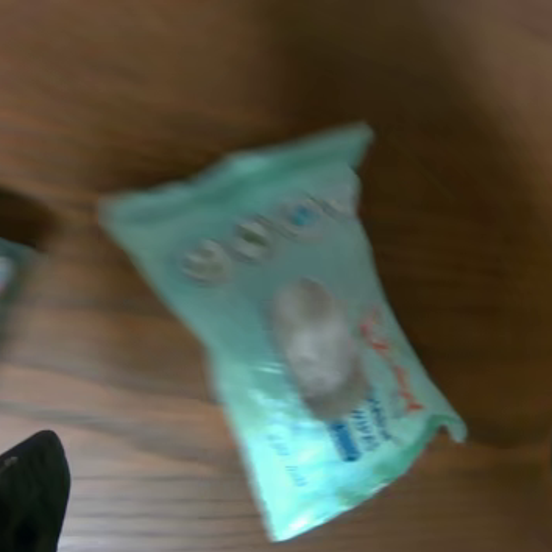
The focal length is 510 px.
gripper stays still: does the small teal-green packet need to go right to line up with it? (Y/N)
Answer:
Y
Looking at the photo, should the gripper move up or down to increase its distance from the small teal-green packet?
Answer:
down
